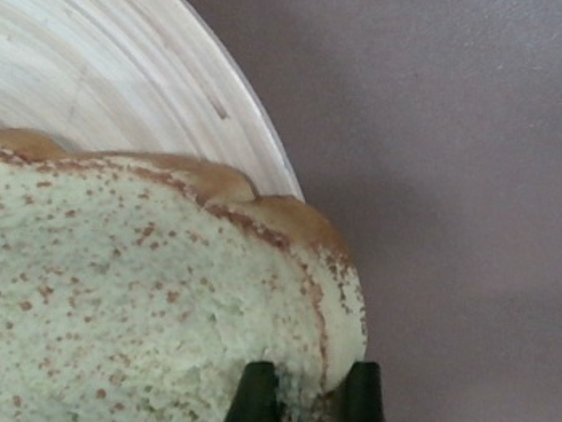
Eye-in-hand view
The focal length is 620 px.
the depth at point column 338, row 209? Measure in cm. 20.6 cm
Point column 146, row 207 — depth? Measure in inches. 6.2 in
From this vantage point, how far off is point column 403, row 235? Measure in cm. 20.4 cm
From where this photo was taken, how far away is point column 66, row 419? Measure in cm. 18.2 cm
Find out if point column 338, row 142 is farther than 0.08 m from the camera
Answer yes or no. yes
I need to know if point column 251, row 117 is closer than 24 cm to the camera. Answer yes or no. yes
